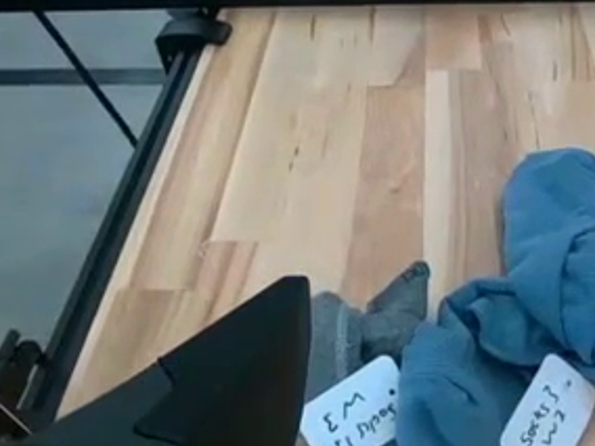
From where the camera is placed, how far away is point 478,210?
1.363ft

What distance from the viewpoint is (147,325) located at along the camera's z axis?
0.397 meters

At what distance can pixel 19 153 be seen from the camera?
5.610 ft

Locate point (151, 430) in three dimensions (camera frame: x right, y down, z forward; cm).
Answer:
(-1.3, 1.8, 6.4)

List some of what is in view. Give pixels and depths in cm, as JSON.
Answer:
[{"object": "blue socks", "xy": [556, 285], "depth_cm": 31.2}]

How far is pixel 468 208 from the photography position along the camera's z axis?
41.8cm

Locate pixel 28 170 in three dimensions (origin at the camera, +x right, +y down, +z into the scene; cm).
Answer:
(-60.6, -12.3, 166.3)

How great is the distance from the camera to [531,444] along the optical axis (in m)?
0.300

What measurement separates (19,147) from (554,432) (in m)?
1.637

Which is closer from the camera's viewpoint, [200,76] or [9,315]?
[200,76]

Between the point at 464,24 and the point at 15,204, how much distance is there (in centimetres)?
128.3

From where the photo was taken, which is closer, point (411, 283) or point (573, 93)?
point (411, 283)

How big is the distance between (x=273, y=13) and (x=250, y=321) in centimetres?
55.2

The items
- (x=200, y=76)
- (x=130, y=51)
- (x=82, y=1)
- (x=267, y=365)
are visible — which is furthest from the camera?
(x=130, y=51)

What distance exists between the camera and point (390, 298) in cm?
33.3

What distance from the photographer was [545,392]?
0.305 m

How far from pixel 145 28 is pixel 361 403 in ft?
6.138

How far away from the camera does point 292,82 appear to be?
20.92 inches
